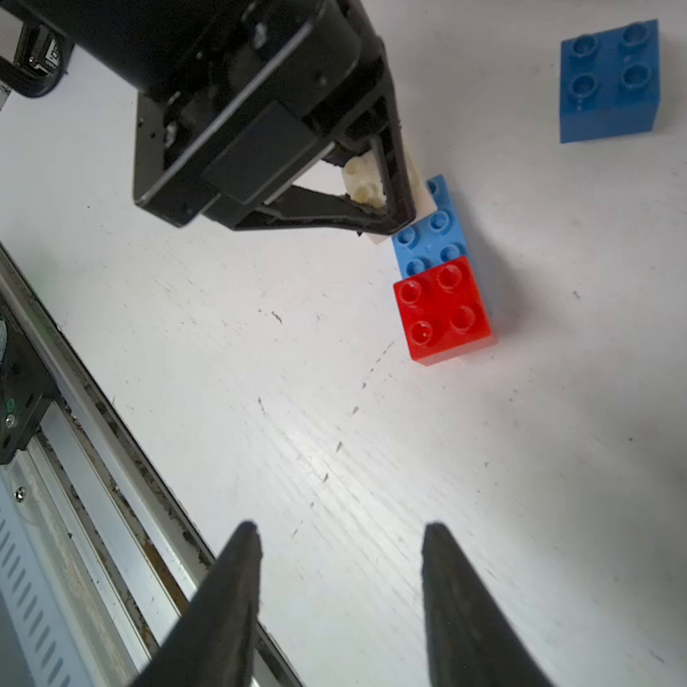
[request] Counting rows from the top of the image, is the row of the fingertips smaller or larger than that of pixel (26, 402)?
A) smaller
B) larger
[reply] B
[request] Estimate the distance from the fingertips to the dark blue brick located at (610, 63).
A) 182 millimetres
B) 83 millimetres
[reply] A
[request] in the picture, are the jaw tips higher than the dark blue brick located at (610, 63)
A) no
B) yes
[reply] A
